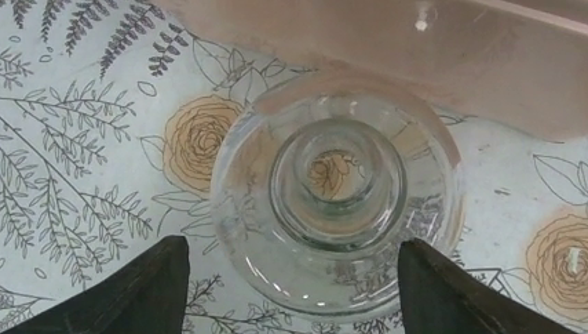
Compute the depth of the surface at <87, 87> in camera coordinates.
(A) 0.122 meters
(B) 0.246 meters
B
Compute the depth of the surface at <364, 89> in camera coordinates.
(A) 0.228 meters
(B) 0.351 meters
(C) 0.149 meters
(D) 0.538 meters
A
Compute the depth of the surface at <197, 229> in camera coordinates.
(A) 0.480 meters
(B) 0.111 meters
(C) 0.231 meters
C
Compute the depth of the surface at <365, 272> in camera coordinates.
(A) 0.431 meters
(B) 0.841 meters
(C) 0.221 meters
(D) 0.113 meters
C
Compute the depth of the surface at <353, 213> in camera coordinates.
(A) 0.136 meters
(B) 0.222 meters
B
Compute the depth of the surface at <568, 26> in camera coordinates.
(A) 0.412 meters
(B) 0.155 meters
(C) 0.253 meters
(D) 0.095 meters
D
